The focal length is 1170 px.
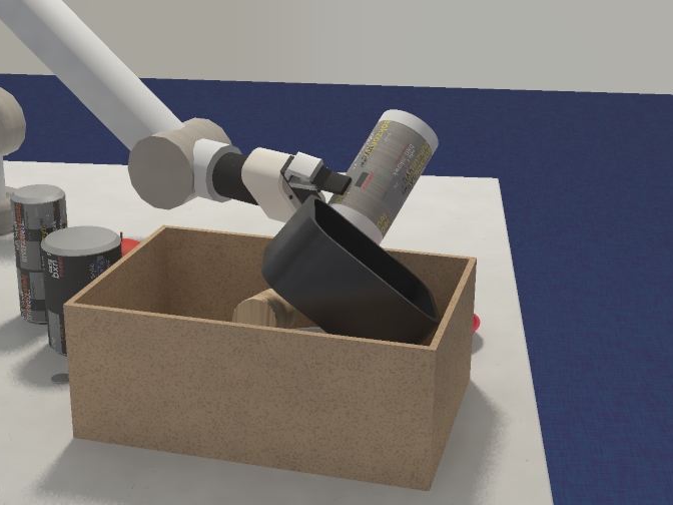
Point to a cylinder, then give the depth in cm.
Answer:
(265, 311), 99.6 cm

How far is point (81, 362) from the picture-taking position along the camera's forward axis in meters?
0.94

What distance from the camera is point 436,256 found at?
3.414 ft

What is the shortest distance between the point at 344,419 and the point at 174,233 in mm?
298

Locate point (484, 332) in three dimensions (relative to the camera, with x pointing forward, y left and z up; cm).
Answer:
(117.6, -14.9, -8.1)

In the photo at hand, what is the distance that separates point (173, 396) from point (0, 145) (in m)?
0.61

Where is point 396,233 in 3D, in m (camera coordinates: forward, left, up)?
(1.449, -0.074, 0.023)

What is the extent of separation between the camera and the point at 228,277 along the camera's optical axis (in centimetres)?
110.3

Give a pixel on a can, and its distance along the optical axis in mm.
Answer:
[29, 231], 1144 mm

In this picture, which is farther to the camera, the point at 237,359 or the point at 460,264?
the point at 460,264

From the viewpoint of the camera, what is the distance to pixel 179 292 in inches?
44.20

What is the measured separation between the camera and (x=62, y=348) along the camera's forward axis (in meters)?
1.11

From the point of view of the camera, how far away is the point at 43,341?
1.15 meters

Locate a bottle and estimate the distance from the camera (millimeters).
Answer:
[386, 172], 1206 millimeters

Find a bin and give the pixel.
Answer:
(346,281)

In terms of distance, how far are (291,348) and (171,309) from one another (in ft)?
0.90

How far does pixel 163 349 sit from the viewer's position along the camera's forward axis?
918 mm

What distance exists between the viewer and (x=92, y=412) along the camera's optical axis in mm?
956

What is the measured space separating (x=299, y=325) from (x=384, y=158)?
0.22 metres

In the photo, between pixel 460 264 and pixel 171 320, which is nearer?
pixel 171 320

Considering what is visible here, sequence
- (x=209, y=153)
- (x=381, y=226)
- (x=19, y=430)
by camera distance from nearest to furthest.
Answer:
(x=19, y=430) < (x=381, y=226) < (x=209, y=153)
